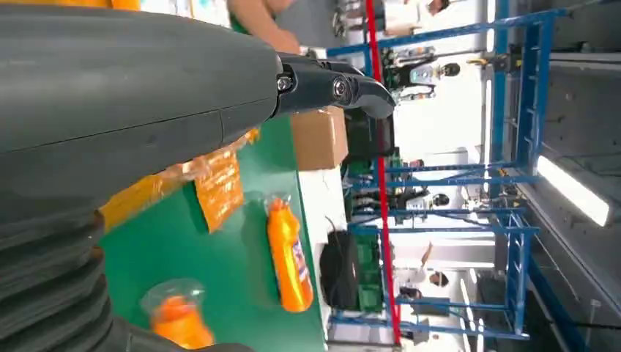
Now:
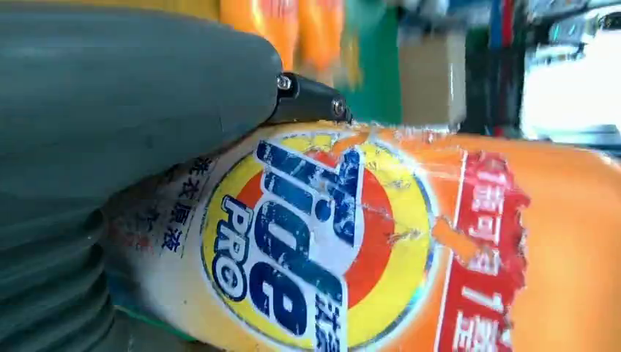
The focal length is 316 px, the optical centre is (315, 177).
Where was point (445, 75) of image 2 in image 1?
[328, 127]
